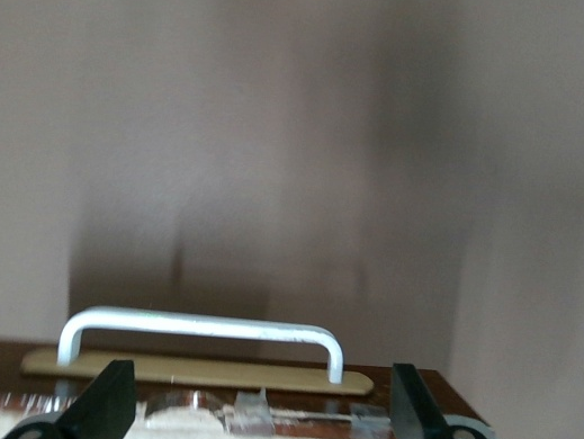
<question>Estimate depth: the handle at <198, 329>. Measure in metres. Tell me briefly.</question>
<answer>Looks like 0.268m.</answer>
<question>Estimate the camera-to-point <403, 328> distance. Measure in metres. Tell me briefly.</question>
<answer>The depth is 0.415m.</answer>
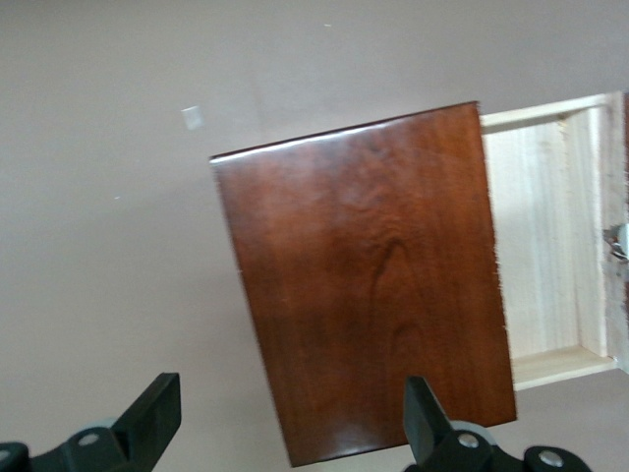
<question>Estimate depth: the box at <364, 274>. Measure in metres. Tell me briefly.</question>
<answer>Looks like 0.377m.</answer>
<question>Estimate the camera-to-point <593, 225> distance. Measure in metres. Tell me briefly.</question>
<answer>The depth is 0.440m.</answer>
